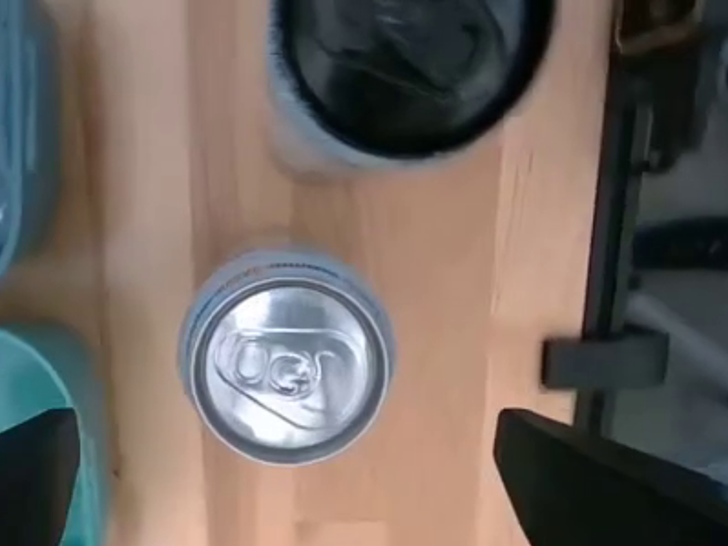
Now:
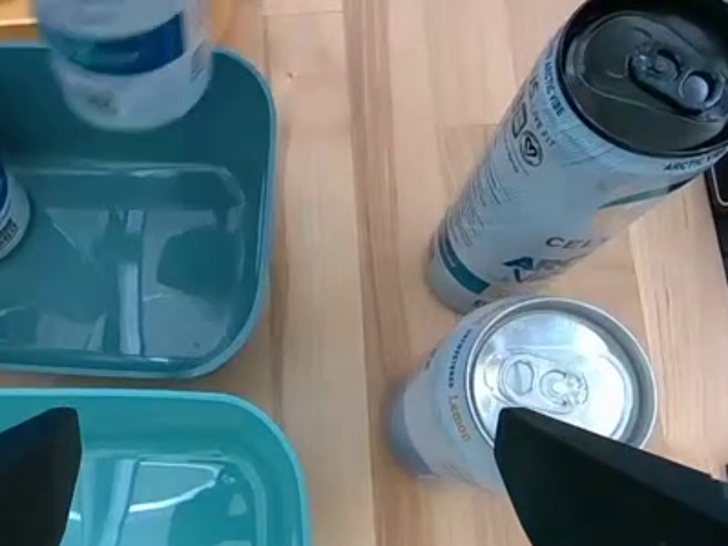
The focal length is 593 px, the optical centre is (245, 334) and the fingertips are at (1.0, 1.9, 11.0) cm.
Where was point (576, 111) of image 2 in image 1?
[301, 84]
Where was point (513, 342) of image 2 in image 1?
[248, 322]
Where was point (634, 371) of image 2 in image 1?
[376, 346]
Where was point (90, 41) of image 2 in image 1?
out of view
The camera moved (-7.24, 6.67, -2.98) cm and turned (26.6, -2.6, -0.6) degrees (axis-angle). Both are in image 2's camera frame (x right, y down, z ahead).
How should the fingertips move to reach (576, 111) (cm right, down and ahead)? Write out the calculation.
In image 1: (301, 84)
Lens distortion: small
Corrected for the turn = (301, 84) rotated by (-26.6, 2.6, 0.6) degrees = (324, 373)
Disparity in y = 373 - 111 = 262 px
Pixels from centre = 373 - 334 = 39 px
Depth = (focal length × move down - pixels from centre × move ahead) / disparity = (593 × 6.67 - 39 × (-2.98)) / 262 = (3955.31 - (-116.22)) / 262 = 4071.53 / 262 = 15.5 cm
Right of the camera = (x - centre x) × depth / focal length = (576 - 245) × 15.5 / 593 = 8.7 cm
Down from the camera = (y - centre y) × depth / focal length = (111 - 334) × 15.5 / 593 = -5.8 cm
From the fingertips = (right, down, depth) - fingertips = (8.7, -5.8, 15.5) - (1.0, 1.9, 11.0) = (7.7, -7.7, 4.5) cm
Between the fingers? no
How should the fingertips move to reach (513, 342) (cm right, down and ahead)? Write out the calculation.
In image 1: (248, 322)
Lens distortion: small
Corrected for the turn = (248, 322) rotated by (-26.6, 2.6, 0.6) degrees = (276, 617)
Disparity in y = 617 - 342 = 275 px
Pixels from centre = 617 - 334 = 283 px
Depth = (focal length × move down - pixels from centre × move ahead) / disparity = (593 × 6.67 - 283 × (-2.98)) / 275 = (3955.31 - (-843.34)) / 275 = 4798.65 / 275 = 17.4 cm
Right of the camera = (x - centre x) × depth / focal length = (513 - 245) × 17.4 / 593 = 7.9 cm
Down from the camera = (y - centre y) × depth / focal length = (342 - 334) × 17.4 / 593 = 0.2 cm
From the fingertips = (right, down, depth) - fingertips = (7.9, 0.2, 17.4) - (1.0, 1.9, 11.0) = (6.9, -1.7, 6.4) cm
Between the fingers? no
